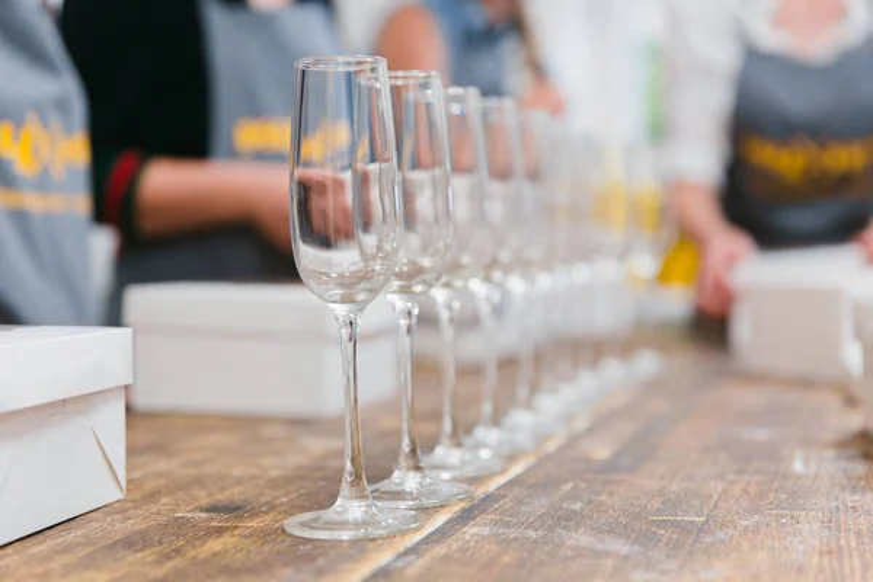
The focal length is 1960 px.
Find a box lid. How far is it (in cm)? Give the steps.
Location: (240, 309)
Opposite edges: (124, 303), (395, 320)
Apparent span = √((395 - 124)² + (320 - 303)²) = 272 px
Actual span ≈ 19.8 cm
Distance from the camera = focal length × actual span / apparent span = 1960 × 19.8 / 272 = 142.7 cm
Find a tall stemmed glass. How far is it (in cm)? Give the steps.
Location: (347, 249)
Opposite edges: (342, 57), (355, 537)
Apparent span = √((355 - 342)² + (537 - 57)²) = 480 px
Actual span ≈ 22.8 cm
Distance from the camera = focal length × actual span / apparent span = 1960 × 22.8 / 480 = 93.1 cm
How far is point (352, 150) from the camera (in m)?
0.928
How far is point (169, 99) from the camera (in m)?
1.770
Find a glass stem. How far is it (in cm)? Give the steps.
Location: (351, 411)
Opposite edges: (347, 310), (354, 502)
Apparent span = √((354 - 347)² + (502 - 310)²) = 192 px
Actual span ≈ 9.4 cm
Distance from the camera = focal length × actual span / apparent span = 1960 × 9.4 / 192 = 96.0 cm
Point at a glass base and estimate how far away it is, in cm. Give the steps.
Location: (354, 523)
Opposite edges: (284, 525), (424, 518)
Apparent span = √((424 - 284)² + (525 - 518)²) = 140 px
Actual span ≈ 6.8 cm
Distance from the camera = focal length × actual span / apparent span = 1960 × 6.8 / 140 = 95.2 cm
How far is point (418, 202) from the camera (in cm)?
103.5
